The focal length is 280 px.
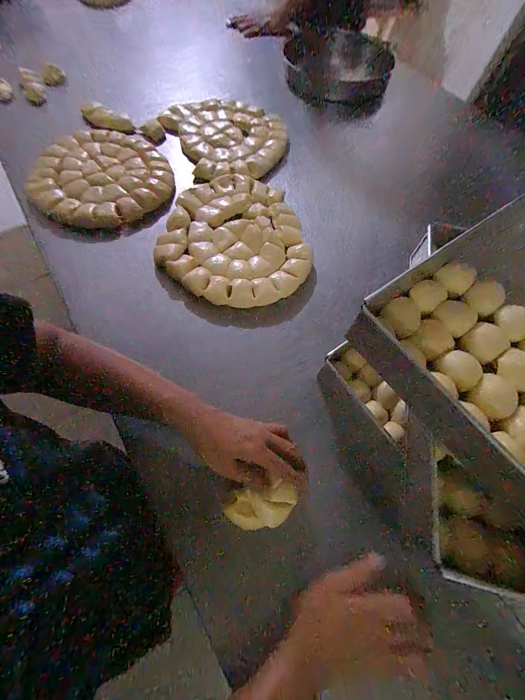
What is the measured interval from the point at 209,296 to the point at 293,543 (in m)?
0.360

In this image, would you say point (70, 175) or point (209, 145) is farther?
point (209, 145)

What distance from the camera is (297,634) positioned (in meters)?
0.267

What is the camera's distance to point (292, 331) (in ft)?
1.454

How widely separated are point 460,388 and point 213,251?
41.0 cm

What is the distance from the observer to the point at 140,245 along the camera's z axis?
49.6 cm

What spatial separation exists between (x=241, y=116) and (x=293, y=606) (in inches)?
35.66

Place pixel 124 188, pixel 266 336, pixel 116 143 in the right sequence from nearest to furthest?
pixel 266 336 → pixel 124 188 → pixel 116 143

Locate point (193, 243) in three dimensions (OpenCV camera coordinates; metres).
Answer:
(-0.122, -0.188, 0.489)

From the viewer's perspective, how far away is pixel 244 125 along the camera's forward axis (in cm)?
66.7

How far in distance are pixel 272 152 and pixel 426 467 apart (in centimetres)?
65.4

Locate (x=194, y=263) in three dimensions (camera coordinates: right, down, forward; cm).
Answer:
(-11.5, -14.6, 46.7)

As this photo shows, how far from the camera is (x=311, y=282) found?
47.5cm

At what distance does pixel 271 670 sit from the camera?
24.7 cm

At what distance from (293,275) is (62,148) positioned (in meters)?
0.554

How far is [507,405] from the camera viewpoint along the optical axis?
10.14 inches

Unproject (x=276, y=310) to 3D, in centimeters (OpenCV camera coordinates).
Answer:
(2.3, -6.6, 45.6)

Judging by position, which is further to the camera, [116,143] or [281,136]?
[281,136]

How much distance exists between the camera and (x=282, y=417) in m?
0.384

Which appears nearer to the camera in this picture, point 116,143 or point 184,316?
point 184,316

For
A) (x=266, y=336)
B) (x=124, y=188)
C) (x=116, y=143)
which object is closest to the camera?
(x=266, y=336)

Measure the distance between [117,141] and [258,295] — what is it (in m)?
0.487

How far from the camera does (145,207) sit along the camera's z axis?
1.777 feet
